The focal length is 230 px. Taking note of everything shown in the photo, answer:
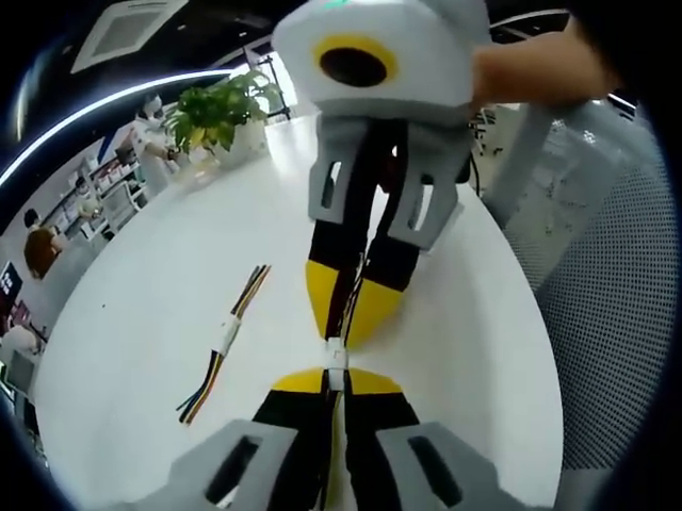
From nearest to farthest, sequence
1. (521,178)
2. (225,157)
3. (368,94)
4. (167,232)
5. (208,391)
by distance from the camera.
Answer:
(368,94) < (208,391) < (521,178) < (167,232) < (225,157)

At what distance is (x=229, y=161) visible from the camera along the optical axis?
1.890 ft

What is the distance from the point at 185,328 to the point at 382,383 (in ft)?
0.607

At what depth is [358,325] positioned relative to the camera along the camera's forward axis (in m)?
0.117

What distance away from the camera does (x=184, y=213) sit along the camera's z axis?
0.419 m

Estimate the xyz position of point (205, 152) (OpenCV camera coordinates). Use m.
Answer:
(-0.410, -0.347, 0.546)

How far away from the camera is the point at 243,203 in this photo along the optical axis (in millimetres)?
349

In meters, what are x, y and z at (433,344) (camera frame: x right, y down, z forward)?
(0.060, 0.050, 0.125)

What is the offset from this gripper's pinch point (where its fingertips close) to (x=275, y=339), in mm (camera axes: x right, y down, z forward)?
(-42, 3, 27)

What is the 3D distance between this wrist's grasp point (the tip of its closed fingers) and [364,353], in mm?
21

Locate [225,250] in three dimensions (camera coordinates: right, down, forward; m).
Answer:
(-0.138, -0.017, 0.253)

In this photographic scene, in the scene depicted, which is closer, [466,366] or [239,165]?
[466,366]

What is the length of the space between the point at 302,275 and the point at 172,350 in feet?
0.479

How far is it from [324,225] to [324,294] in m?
0.037

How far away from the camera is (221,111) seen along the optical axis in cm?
45.5

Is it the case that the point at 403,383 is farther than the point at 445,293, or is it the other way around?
the point at 445,293

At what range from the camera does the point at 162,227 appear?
1.335 feet

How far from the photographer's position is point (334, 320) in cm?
13.0

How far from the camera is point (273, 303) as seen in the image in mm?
176

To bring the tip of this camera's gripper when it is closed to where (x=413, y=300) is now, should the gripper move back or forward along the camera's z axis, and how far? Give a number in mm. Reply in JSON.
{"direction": "forward", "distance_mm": 28}

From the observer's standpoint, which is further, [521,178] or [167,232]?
[167,232]

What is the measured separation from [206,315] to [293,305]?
90 mm

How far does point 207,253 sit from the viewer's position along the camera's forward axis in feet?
0.846

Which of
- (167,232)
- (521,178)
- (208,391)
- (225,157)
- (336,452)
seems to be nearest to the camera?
(336,452)

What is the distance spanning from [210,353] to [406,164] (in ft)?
0.614

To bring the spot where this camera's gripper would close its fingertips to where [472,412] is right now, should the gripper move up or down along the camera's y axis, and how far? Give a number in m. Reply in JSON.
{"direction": "down", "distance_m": 0.032}

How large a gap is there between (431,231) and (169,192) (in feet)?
3.433
